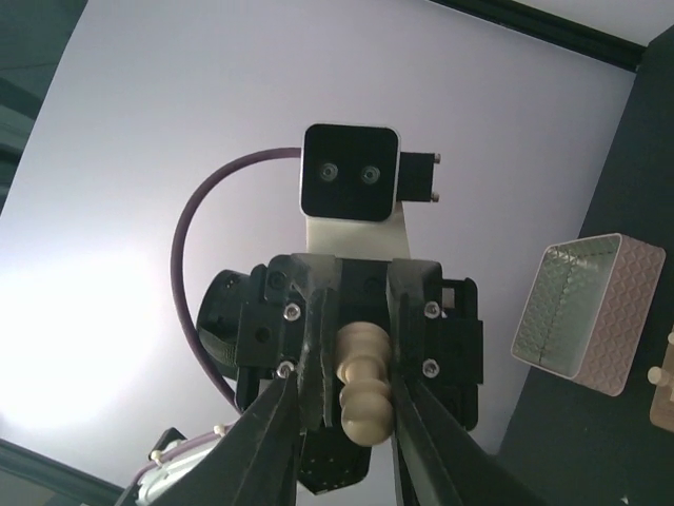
Q1. Pixel (352, 161): more than 0.1 m from the lens or not?
A1. Yep

Q2. Roughly how far is pixel (211, 288) from pixel (146, 400) in the actual scene, in meters? Round it. Just the number.
A2. 0.60

Q3. Please report the distance between the lens and pixel (211, 288). (in meters) Round it. Just the number.
A3. 0.25

Q4. Distance, pixel (104, 373) to pixel (149, 441), in meters? Round it. Just the number.
A4. 0.15

Q5. How do pixel (146, 400) and pixel (180, 466) compare, which is closer to the camera?
A5. pixel (180, 466)

Q6. If I'm looking through this camera, how far away is pixel (149, 441), in meters? Round it. Just the number.
A6. 0.73

Q7. distance from camera to pixel (79, 22), in meters? Round it. Just the number.
A7. 0.75

